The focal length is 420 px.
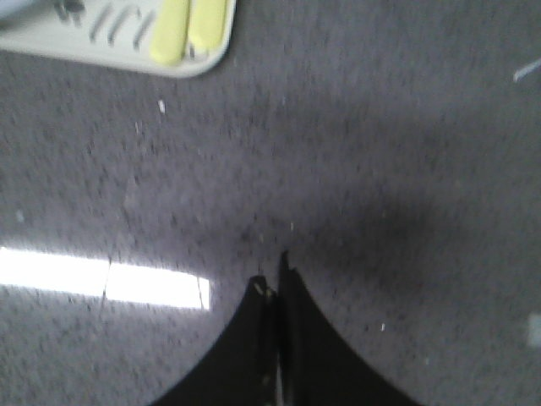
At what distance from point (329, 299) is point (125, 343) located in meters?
0.136

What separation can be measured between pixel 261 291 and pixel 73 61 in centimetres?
23.9

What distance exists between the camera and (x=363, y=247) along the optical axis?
28.6 centimetres

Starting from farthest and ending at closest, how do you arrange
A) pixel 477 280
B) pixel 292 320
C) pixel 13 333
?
1. pixel 477 280
2. pixel 13 333
3. pixel 292 320

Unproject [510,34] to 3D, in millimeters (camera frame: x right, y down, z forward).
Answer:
(177, -115, 305)

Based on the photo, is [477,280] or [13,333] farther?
[477,280]

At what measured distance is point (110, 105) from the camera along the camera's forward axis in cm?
27.4

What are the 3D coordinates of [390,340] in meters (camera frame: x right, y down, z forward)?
(0.083, 0.100, 0.284)

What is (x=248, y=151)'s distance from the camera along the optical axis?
0.282 m

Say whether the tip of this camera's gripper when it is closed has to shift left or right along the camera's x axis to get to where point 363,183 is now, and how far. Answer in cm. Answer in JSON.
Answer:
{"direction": "right", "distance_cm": 6.3}

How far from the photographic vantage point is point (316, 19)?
0.294m

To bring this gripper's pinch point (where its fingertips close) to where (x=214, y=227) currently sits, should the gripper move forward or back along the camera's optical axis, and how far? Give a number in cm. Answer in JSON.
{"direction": "forward", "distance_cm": 16.0}

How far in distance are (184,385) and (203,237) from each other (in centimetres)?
21.0

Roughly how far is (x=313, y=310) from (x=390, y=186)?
21.4cm

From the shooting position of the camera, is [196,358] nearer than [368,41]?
Yes

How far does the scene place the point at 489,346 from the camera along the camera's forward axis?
11.41 inches

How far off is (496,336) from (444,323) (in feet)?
0.127

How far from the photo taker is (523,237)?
29.6cm

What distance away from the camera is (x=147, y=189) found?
274mm

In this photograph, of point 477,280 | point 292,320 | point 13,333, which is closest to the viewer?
point 292,320

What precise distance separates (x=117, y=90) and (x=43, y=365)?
0.182m

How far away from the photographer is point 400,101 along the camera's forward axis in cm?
29.4

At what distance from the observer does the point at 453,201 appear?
0.293 m

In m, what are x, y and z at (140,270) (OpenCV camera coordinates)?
(-0.082, 0.050, 0.271)

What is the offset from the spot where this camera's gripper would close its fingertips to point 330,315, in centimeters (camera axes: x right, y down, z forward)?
(4.0, 5.1, 16.5)

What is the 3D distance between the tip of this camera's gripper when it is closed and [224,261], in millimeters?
163

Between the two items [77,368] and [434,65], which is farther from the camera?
[434,65]
